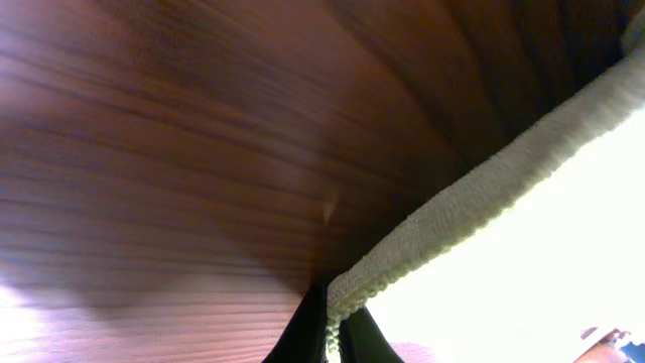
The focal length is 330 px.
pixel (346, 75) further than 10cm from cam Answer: no
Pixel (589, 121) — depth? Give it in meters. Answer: I'd estimate 0.076m.
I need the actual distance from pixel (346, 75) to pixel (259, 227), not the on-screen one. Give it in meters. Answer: It's about 0.036m.
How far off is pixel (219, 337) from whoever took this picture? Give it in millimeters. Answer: It's about 87mm away.
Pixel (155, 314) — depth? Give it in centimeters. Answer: Close to 7.1cm.
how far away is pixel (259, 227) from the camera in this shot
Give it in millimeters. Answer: Maybe 70mm.
